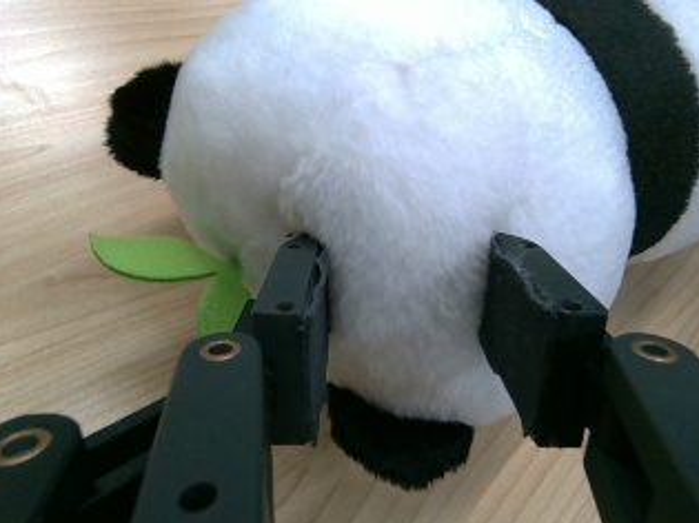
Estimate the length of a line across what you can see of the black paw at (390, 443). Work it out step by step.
Physical size ≈ 1.5 cm
Opposite edges: (381, 476), (399, 417)
Size in the image = sqrt((399 - 381)^2 + (476 - 417)^2) = 62 px
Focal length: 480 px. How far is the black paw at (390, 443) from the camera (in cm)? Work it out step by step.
Depth = focal length * physical size / size in the image = 480 * 1.5 / 62 = 11.6 cm
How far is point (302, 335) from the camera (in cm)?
7.4
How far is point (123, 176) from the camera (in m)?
0.187
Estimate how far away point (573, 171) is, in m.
0.097
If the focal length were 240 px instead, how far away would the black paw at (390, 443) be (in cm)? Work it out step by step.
Depth = focal length * physical size / size in the image = 240 * 1.5 / 62 = 5.8 cm
